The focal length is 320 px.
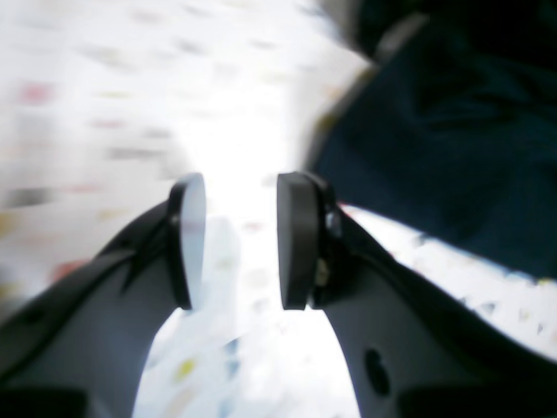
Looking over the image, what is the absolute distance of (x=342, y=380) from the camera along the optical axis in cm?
16.2

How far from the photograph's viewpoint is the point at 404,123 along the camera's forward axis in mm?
195

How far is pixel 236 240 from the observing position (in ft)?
0.491

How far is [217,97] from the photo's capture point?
15.2 cm

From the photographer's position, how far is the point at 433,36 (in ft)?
0.667

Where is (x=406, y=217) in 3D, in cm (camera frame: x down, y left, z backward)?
(0.5, -7.3, -19.3)

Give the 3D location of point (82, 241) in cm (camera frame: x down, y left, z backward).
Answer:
(1.4, 8.3, -12.8)

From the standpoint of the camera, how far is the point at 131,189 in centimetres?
13.6

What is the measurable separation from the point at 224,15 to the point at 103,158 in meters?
0.093

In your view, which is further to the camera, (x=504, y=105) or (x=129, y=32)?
(x=504, y=105)

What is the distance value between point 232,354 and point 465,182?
0.170m

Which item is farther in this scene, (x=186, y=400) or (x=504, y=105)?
(x=504, y=105)

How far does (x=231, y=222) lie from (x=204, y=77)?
0.071 metres

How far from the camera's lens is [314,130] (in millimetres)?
167

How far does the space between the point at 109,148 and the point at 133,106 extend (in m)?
0.022

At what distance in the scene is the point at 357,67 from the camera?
180 mm

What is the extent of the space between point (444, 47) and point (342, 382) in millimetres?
203

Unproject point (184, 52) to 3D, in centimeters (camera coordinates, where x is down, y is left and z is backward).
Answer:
(-7.5, 4.5, -14.9)

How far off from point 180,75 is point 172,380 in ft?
0.455

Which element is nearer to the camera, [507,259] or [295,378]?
[295,378]

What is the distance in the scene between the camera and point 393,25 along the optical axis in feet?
0.626
